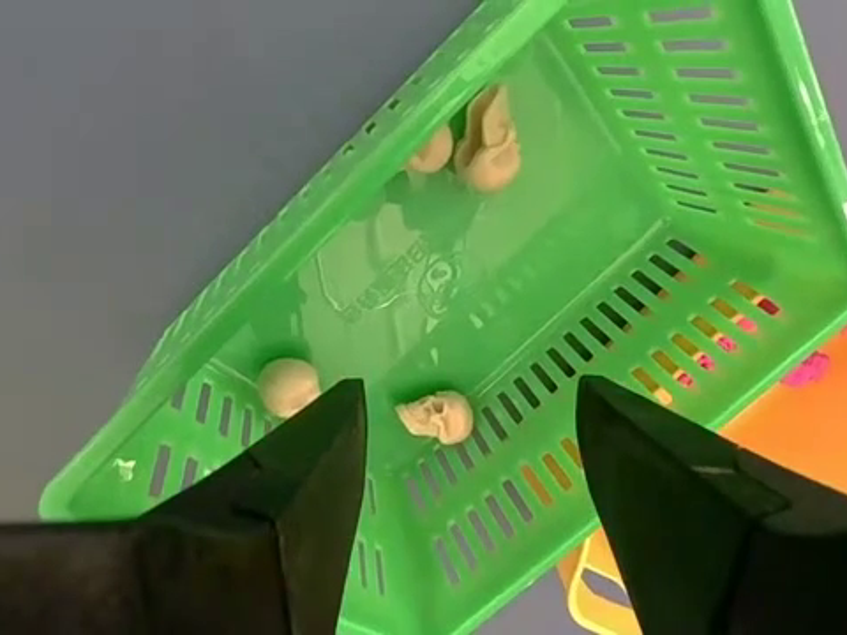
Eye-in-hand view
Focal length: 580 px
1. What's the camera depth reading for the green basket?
0.173 m
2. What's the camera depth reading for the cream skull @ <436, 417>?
0.172 m
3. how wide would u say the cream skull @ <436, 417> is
0.019 m
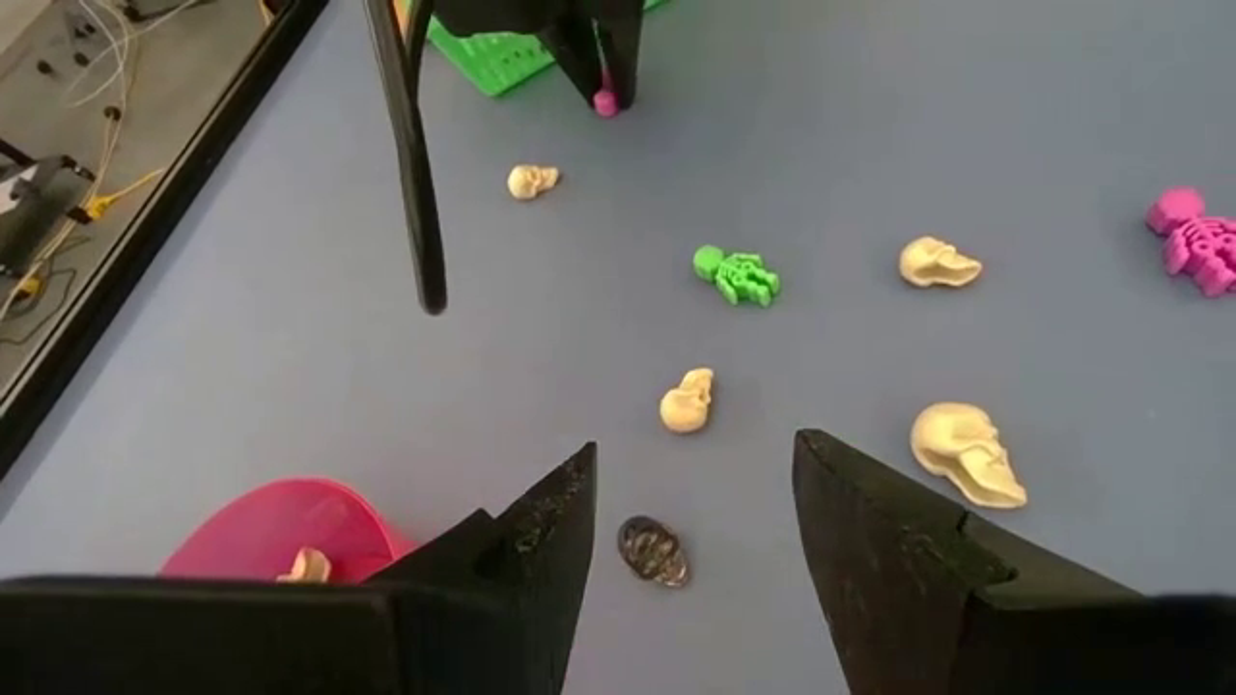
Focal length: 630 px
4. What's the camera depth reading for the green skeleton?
0.231 m
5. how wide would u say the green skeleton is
0.019 m
